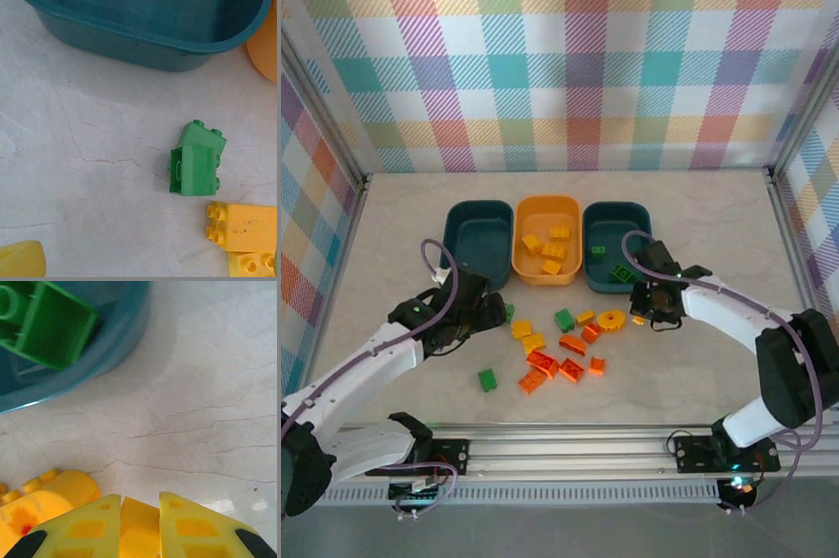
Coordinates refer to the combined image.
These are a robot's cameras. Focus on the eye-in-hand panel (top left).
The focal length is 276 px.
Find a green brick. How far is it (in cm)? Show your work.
Location: (196, 161)
Endpoints: (194, 145), (194, 195)
Apparent size = 195 - 145 = 50 px
Real size ≈ 3.1 cm
Depth = focal length × real size / apparent size = 276 × 3.1 / 50 = 17.1 cm
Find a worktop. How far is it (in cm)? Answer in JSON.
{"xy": [43, 158], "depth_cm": 19.7}
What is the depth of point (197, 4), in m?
0.229
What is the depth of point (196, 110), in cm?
22.2
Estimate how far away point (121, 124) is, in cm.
21.0
